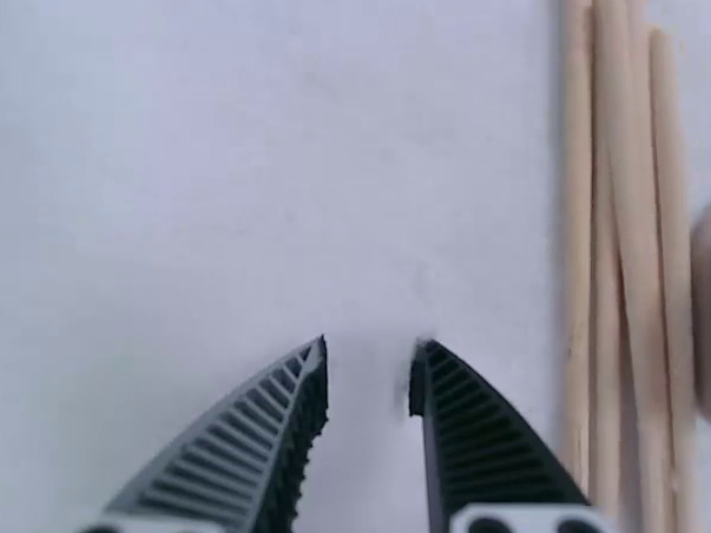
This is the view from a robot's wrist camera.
### Tell me how far into the scene the surface at <333, 313> sits, measured from the camera. Answer in centimetres. Just the number.
14.2

### Under 5.1 cm from the camera, the surface at <460, 14>?
no

### Quick one: the surface at <51, 30> or the surface at <337, 415>, which is farther out from the camera?
surface at <337, 415>

### Distance, the surface at <619, 70> to the surface at <51, 30> in centimetres? Just the number.
13.0

### If I'm looking through this camera, how far away is the surface at <619, 70> in centimetres? Just the number.
11.9

